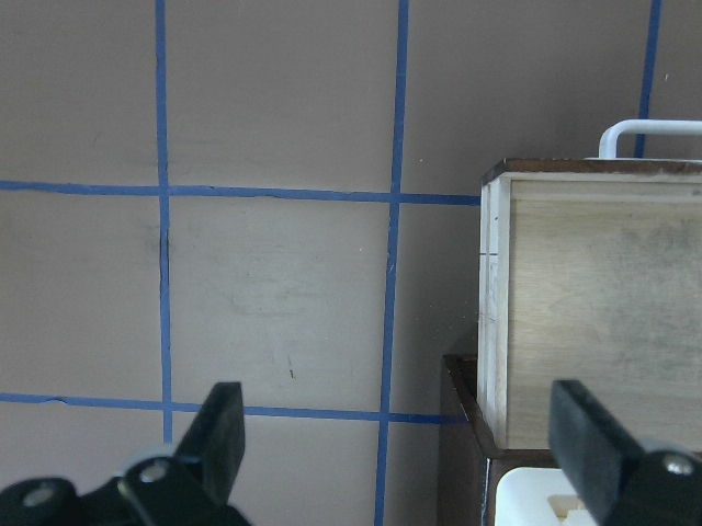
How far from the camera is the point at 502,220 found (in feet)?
1.23

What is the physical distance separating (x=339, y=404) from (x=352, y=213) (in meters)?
0.20

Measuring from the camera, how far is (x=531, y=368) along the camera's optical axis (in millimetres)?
415

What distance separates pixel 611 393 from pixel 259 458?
362 millimetres

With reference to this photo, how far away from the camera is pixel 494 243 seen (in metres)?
0.39

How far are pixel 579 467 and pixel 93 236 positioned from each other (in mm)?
532

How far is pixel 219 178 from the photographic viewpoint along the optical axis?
0.52 meters

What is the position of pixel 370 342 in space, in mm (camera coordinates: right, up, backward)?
(11, -85, -539)

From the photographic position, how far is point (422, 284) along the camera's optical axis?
0.53 m

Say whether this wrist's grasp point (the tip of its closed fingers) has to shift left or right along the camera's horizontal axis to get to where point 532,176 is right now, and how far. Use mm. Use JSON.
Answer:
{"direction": "right", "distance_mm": 109}

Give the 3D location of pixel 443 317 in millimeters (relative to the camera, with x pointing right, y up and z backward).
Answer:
(87, -58, -534)

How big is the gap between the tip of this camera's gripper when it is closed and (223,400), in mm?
54

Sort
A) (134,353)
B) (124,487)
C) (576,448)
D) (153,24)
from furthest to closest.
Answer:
1. (134,353)
2. (153,24)
3. (576,448)
4. (124,487)

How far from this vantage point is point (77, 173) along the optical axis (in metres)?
0.53

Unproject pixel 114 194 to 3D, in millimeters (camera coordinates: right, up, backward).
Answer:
(-252, 69, -527)

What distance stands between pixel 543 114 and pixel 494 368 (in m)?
0.27

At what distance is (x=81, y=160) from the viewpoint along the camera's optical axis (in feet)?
1.72

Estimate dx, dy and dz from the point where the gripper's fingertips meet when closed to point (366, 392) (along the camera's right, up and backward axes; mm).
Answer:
(-4, -101, -387)

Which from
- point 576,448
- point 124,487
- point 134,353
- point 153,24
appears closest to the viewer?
point 124,487

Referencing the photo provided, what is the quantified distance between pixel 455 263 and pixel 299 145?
0.651 ft

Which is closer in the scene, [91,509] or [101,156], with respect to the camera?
[91,509]

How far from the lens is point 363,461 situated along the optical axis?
1.827ft

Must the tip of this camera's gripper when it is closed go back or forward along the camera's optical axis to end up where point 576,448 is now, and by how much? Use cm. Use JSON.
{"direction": "back", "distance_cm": 3.5}

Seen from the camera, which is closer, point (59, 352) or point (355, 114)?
point (355, 114)

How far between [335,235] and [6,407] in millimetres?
411

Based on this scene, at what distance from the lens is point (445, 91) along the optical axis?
19.84 inches
